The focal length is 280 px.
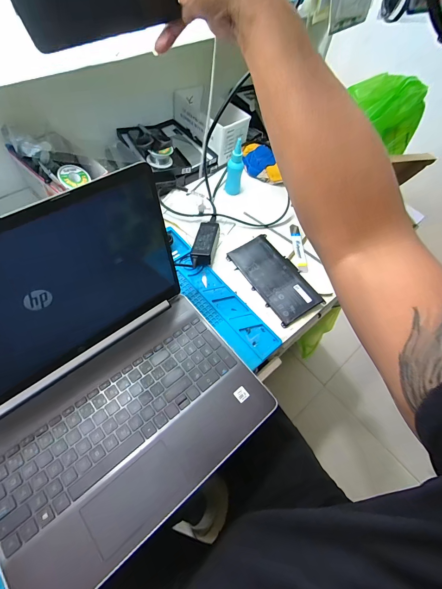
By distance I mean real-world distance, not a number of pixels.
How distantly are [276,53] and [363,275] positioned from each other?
212mm

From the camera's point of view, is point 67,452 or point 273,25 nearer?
point 273,25

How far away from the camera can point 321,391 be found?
3.938 ft

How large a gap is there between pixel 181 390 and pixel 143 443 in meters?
0.082

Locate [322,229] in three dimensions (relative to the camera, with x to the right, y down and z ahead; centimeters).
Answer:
(10.2, -6.5, 28.3)

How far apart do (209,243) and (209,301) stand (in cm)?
11.2

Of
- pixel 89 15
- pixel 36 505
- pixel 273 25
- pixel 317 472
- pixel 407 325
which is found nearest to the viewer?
pixel 407 325

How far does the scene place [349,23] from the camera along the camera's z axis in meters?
0.400

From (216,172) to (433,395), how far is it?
0.642 m

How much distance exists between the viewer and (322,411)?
1.205m

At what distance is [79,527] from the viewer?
32.7cm

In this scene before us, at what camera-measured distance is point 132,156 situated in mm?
608

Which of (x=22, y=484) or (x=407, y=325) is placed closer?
(x=407, y=325)

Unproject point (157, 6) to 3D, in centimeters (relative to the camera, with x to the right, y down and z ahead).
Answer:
(-6.9, -31.3, 30.6)

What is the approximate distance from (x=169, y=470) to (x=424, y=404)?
30.6 cm

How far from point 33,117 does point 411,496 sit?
808 millimetres

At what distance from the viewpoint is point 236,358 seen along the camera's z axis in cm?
44.3

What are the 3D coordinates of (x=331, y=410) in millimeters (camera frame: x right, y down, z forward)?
(461, 485, 1180)

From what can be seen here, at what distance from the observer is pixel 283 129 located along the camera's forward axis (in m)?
0.268

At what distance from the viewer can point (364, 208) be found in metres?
0.255

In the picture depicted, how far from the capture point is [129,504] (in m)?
0.344

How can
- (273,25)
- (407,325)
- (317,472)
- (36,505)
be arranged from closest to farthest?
(407,325), (273,25), (36,505), (317,472)

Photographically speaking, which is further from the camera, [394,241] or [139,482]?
[139,482]
